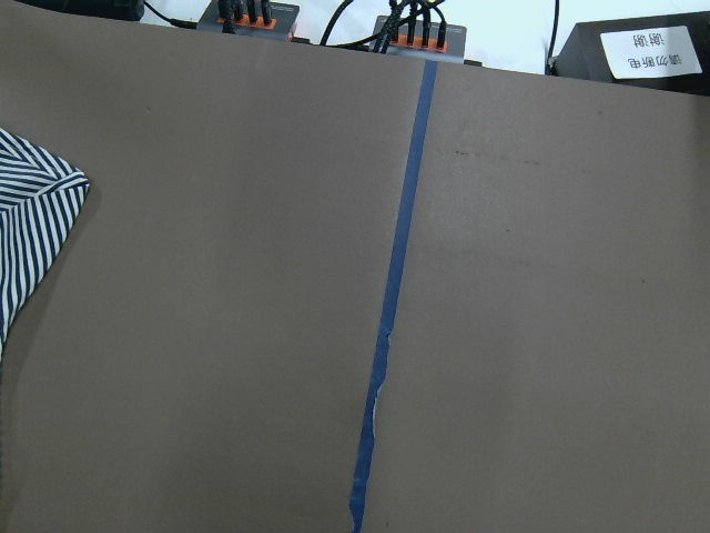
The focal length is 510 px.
Measured from the camera, the spot at pixel (141, 464) is 34cm away.
The spot at pixel (137, 438) appears at a camera distance of 34cm.
Comparing the spot at pixel (8, 473) with the spot at pixel (22, 41), the nearer to the camera is the spot at pixel (8, 473).
The 3D distance between the spot at pixel (85, 460) and the spot at pixel (22, 41) comes to 34cm.
